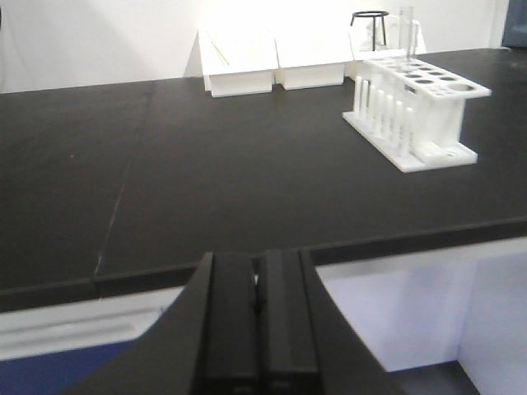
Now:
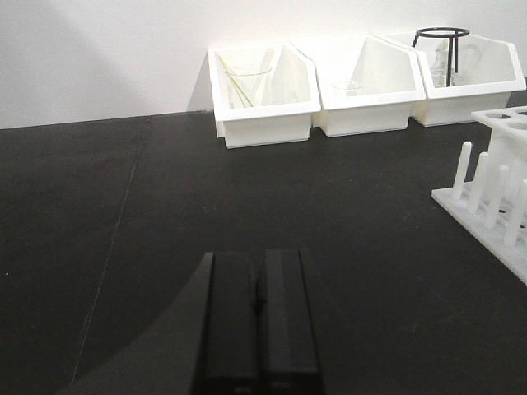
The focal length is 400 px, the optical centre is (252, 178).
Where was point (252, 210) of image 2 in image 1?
[227, 127]
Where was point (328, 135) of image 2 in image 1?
[286, 88]
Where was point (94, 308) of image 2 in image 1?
[130, 167]
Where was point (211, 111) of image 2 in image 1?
[200, 76]
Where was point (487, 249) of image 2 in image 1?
[366, 138]
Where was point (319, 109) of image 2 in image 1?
[277, 66]
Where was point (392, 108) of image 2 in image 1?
[330, 67]
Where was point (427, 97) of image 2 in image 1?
[354, 59]
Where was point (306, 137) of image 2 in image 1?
[270, 90]
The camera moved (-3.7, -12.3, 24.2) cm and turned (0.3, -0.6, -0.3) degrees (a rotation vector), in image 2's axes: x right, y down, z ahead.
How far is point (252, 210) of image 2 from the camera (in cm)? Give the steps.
In image 1: (227, 127)
Lens distortion: small
Without the rotation = (227, 127) rotated by (-0.3, 0.6, 0.3) degrees = (231, 129)
Disparity in y = 129 - 210 = -81 px
Pixels from centre = 129 - 178 = -49 px
Depth = (focal length × move down - pixels from centre × move ahead) / disparity = (400 × (-12.3) - (-49) × 24.2) / (-81) = (-4920 - (-1185.8)) / (-81) = -3734.2 / (-81) = 46.1 cm
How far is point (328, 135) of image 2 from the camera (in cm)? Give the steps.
In image 1: (286, 88)
Lens distortion: small
Without the rotation = (286, 88) rotated by (-0.3, 0.6, 0.3) degrees = (291, 90)
Disparity in y = 90 - 135 = -45 px
Pixels from centre = 90 - 178 = -88 px
Depth = (focal length × move down - pixels from centre × move ahead) / disparity = (400 × (-12.3) - (-88) × 24.2) / (-45) = (-4920 - (-2129.6)) / (-45) = -2790.4 / (-45) = 62.0 cm
